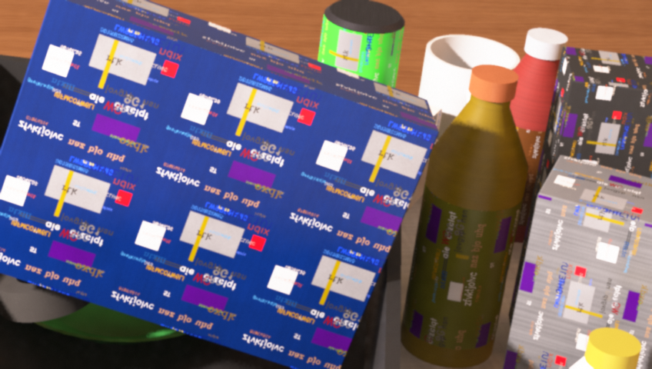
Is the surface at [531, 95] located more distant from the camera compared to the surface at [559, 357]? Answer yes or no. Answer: Yes
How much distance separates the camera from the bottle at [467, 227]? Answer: Roughly 104.1 centimetres
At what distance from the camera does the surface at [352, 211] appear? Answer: Roughly 92.3 centimetres
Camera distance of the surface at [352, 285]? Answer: Roughly 93.7 centimetres
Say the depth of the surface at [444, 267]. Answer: Roughly 105.8 centimetres
